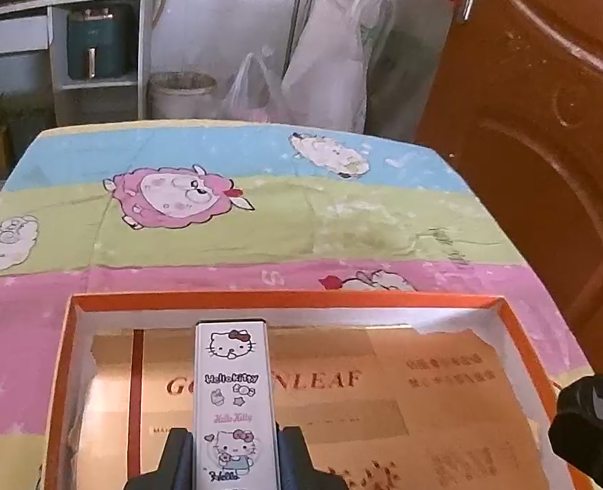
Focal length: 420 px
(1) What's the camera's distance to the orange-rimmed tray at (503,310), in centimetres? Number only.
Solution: 29.4
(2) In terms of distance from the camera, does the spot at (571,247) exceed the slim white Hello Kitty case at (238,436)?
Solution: Yes.
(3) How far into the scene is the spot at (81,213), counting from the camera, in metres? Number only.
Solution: 0.325
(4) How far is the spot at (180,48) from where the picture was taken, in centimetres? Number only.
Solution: 169.9
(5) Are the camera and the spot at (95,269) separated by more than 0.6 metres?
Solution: No.
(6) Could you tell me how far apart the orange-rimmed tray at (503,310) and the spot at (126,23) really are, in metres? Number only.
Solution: 1.547
